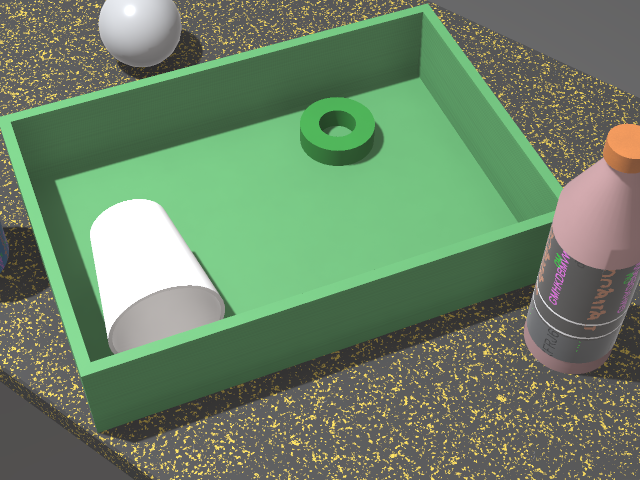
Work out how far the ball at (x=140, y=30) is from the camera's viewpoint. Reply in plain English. It's 97.4 centimetres away.
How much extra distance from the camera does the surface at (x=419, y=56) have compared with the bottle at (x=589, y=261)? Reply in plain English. About 28.2 centimetres further away.
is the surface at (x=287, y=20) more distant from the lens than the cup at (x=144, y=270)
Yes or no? yes
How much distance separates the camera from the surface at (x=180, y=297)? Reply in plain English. It's about 84.1 centimetres away.
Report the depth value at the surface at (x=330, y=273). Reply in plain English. Roughly 87.6 centimetres.
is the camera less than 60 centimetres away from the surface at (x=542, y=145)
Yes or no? no
